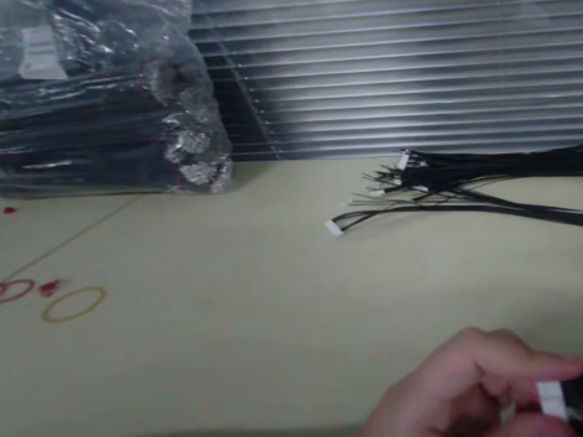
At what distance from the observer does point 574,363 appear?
0.124m

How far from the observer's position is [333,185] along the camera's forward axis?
1.649ft

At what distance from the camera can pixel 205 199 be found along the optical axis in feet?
1.852

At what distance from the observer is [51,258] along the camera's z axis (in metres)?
0.539

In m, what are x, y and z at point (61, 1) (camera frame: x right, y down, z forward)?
(-0.242, -0.323, 0.518)

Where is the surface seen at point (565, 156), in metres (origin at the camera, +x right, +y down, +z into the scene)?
(0.336, -0.101, 0.416)

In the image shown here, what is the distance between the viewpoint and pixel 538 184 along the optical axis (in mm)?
385

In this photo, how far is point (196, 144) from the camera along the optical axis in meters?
0.549

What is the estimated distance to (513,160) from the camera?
0.441 metres

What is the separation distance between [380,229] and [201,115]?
0.981 feet

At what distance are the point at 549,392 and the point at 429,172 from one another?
385mm

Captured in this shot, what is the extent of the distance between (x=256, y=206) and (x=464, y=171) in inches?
10.11

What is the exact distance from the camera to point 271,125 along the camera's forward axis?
0.656m

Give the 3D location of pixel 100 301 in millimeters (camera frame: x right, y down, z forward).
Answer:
(-149, 88, 438)

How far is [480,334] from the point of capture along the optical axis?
145 mm
